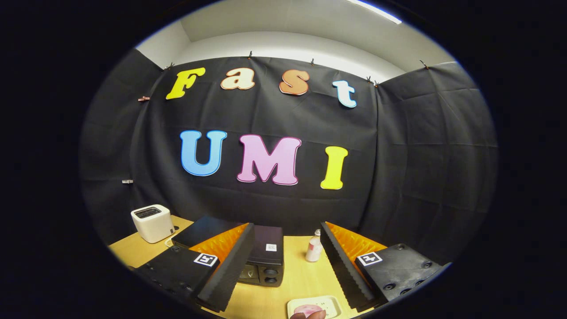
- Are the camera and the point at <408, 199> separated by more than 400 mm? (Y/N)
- Y
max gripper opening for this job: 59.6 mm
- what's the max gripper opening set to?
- 59.6 mm
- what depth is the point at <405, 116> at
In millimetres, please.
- 675 mm
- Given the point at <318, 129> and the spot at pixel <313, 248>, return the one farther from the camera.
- the point at <318, 129>
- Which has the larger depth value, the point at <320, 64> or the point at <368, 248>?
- the point at <320, 64>
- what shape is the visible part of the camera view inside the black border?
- it's roughly a circle, cut off at the top and bottom.
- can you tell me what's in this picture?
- it's a fisheye view of an open gripper over a wooden table with a few items on it, facing a black curtain with big colorful letters on it.
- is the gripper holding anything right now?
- no, the jaws are open with nothing held between them.
